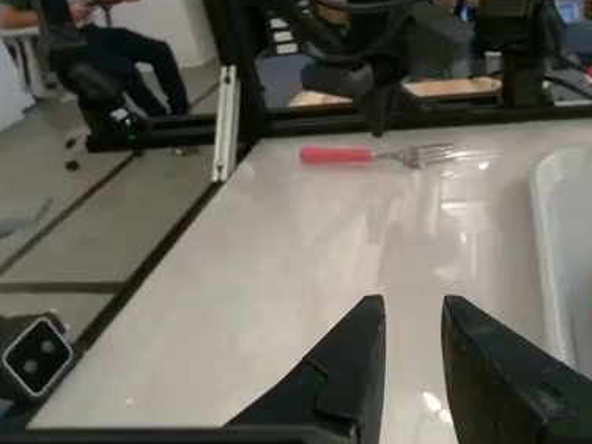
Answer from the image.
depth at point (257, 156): 710 millimetres.
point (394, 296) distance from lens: 404 millimetres.
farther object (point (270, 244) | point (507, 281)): Point (270, 244).
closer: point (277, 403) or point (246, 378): Point (277, 403).
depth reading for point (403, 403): 314 millimetres.
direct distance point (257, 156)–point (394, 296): 363 millimetres.
